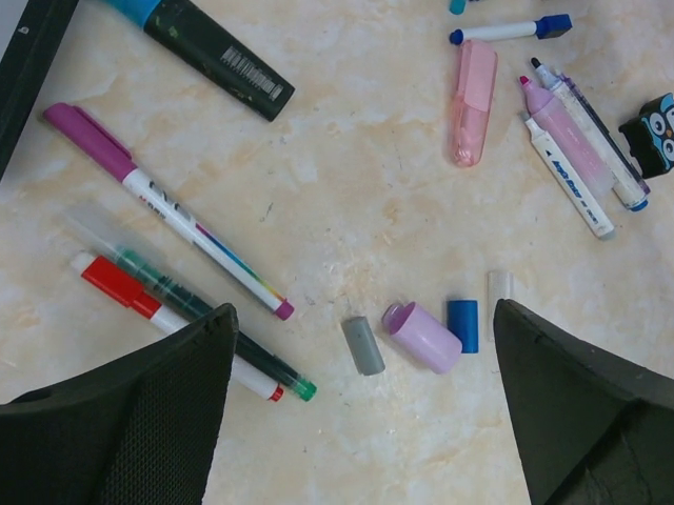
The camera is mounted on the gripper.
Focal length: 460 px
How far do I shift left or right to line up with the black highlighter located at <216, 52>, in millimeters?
76 millimeters left, more or less.
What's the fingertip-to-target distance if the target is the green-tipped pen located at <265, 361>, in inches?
I estimate 3.7 inches.
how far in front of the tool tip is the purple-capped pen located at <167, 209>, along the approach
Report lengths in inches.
2.7 inches from the fingertips.
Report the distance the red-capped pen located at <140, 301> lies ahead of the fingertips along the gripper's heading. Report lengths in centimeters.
About 3.1 centimeters.
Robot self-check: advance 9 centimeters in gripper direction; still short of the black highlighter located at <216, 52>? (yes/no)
yes
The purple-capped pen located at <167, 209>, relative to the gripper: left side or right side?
Easy: left.
